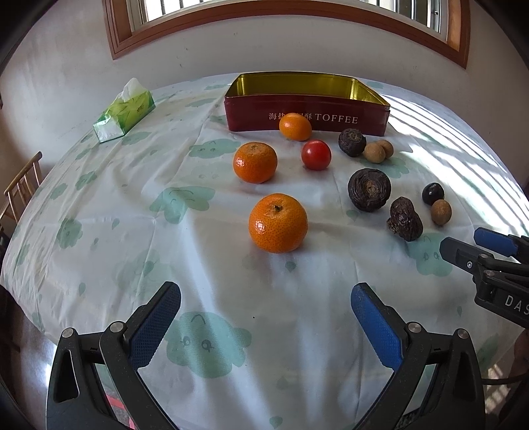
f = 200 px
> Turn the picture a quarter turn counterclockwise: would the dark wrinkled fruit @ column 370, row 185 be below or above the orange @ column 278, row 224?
above
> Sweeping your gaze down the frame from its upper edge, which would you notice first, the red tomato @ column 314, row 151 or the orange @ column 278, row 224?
the red tomato
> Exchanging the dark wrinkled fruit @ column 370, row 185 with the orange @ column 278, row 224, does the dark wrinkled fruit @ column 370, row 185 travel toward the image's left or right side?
left
